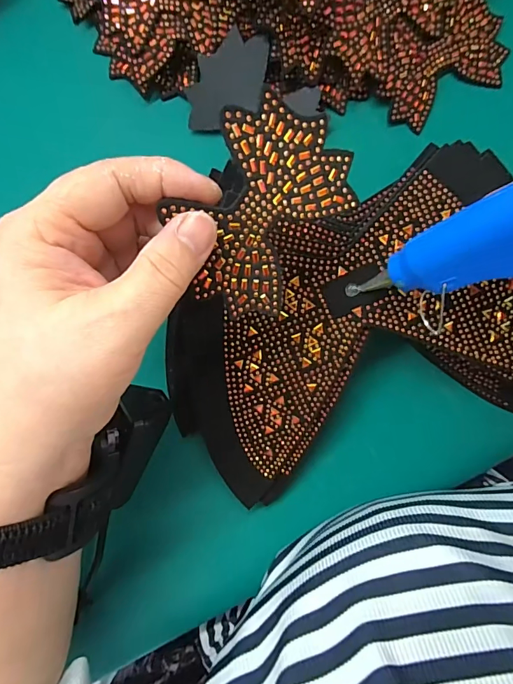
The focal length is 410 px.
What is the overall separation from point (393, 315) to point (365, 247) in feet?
0.128

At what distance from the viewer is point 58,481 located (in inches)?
6.41

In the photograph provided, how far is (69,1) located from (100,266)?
0.207 metres

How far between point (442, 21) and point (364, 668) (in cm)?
32.6

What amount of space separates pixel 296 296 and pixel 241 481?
117mm

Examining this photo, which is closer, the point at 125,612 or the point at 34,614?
the point at 34,614

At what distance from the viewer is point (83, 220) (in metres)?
0.140

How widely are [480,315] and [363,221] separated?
80mm

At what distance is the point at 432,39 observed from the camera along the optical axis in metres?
0.240

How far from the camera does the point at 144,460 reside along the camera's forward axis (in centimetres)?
23.2

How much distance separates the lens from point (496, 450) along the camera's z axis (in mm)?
264

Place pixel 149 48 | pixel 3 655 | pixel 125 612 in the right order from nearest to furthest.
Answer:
pixel 3 655 → pixel 149 48 → pixel 125 612

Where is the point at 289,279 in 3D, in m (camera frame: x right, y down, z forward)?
(0.018, -0.033, 0.218)

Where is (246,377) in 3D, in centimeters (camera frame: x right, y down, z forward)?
(-0.6, 2.0, 22.7)

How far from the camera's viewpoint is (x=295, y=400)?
0.748ft

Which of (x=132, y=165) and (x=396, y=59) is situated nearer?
(x=132, y=165)

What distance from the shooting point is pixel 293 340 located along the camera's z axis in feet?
0.727

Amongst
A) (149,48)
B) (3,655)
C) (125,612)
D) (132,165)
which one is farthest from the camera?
(125,612)

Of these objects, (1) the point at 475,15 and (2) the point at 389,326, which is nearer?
(2) the point at 389,326

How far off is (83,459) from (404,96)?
269 mm

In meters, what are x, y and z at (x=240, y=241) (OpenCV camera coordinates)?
(-0.006, -0.040, 0.164)

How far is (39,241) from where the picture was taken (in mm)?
133

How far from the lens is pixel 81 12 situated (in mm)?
250
